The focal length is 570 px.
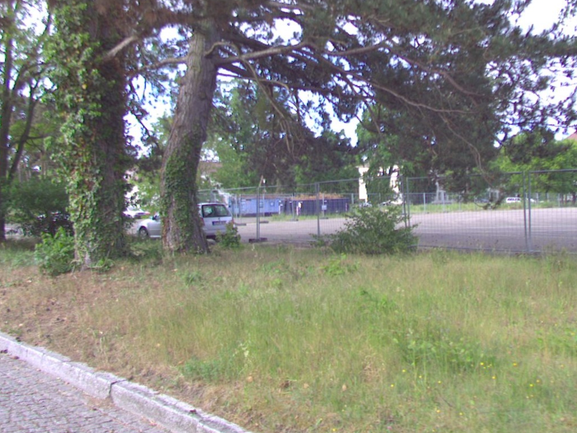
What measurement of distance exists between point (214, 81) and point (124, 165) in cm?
352

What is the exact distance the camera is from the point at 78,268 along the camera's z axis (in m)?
9.87

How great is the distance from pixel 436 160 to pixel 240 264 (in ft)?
16.2

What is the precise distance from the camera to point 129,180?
419 inches

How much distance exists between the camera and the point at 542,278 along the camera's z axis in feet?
26.9

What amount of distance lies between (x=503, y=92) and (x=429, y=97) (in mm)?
1888

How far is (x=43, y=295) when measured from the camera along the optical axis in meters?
8.20

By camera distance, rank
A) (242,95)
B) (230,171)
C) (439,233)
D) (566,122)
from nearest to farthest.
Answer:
(566,122) < (242,95) < (439,233) < (230,171)

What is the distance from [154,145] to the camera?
17.6 meters

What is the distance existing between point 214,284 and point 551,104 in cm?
629

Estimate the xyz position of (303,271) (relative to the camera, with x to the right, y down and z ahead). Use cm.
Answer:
(27, 90, 972)

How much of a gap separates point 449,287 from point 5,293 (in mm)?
6820

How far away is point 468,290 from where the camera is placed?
7.29 meters

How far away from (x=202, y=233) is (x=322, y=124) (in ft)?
24.5

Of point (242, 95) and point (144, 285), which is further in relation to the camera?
point (242, 95)

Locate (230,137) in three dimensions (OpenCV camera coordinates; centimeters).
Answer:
(-190, -260, 1933)

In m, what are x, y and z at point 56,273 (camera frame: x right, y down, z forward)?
(-3.95, 0.94, 10.16)

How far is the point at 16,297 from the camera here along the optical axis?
832cm

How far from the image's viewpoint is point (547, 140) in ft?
32.6

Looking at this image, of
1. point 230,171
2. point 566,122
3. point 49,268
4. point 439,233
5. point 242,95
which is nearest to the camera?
point 566,122

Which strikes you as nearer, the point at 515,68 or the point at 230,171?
the point at 515,68

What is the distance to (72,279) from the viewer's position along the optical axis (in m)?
9.36
